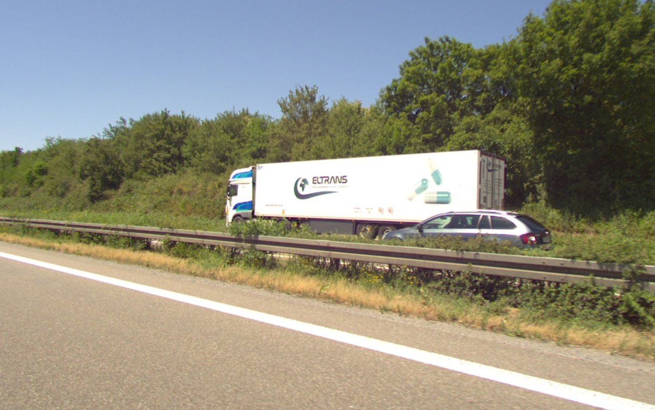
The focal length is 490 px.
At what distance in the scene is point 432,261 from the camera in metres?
7.46

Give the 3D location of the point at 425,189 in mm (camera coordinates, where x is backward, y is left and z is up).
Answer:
(-20788, -4138, 647)

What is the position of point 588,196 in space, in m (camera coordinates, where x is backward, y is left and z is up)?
(-27.27, -14.41, 0.48)

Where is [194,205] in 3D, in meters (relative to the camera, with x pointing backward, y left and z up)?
(-50.38, 13.64, -0.06)

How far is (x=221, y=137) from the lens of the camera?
5743 cm

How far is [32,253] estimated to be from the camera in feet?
45.5

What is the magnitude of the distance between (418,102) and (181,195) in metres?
31.0

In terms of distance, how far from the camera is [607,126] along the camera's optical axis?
2806 centimetres

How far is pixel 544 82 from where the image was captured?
27.4 m

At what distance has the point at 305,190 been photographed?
83.6 feet

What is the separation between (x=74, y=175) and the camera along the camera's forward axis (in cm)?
7935

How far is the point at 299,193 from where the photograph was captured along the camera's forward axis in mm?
25765

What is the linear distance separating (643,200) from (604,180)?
6.49ft

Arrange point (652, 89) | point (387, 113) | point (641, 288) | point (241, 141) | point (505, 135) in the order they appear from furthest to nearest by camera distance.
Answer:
point (241, 141)
point (387, 113)
point (505, 135)
point (652, 89)
point (641, 288)

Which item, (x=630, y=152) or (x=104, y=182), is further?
(x=104, y=182)

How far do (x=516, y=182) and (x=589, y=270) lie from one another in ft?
42.3

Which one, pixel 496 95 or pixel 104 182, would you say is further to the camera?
pixel 104 182

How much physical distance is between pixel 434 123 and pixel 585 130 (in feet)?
45.0

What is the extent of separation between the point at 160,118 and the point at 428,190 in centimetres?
5733

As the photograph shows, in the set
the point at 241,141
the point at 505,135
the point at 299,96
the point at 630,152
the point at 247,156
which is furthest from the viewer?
the point at 241,141

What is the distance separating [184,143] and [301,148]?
27730mm

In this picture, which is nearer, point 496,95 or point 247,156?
point 496,95

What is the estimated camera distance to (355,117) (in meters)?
42.2
